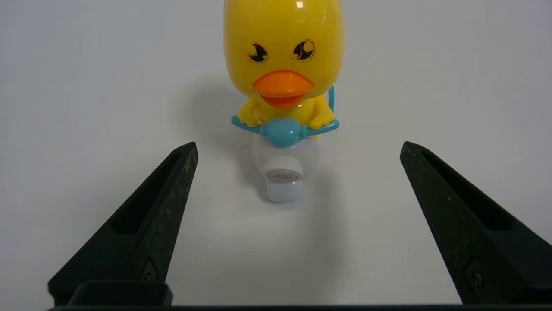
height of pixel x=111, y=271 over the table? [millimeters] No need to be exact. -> 109
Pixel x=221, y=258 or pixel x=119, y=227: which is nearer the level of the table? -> pixel x=221, y=258
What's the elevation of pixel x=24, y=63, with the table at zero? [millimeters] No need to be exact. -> 0
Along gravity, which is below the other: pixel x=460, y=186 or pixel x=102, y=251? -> pixel x=460, y=186
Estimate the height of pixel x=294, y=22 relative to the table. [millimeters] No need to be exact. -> 110
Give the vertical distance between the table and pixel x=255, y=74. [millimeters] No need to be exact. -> 93
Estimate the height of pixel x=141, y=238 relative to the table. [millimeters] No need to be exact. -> 103
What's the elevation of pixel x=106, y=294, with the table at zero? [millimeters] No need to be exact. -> 114
